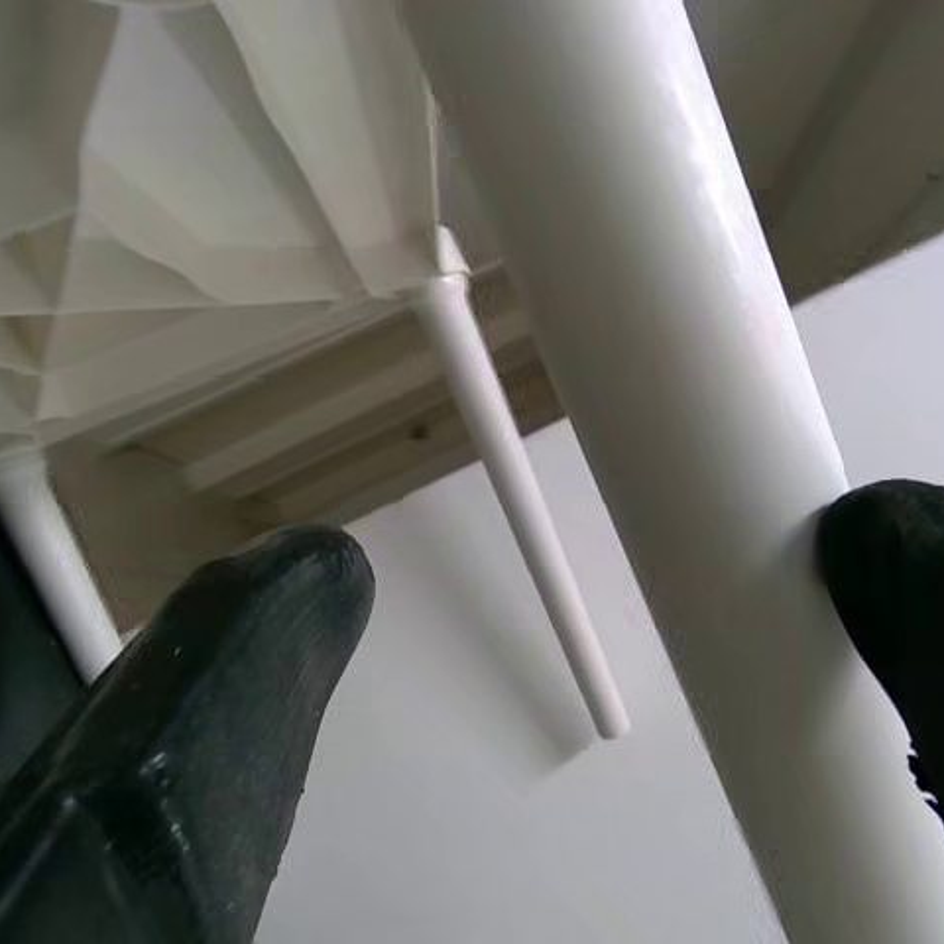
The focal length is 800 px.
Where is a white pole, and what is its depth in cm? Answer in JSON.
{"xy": [579, 107], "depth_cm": 7.8}
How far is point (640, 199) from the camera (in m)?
0.08
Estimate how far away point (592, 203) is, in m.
0.08
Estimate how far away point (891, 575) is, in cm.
8.0
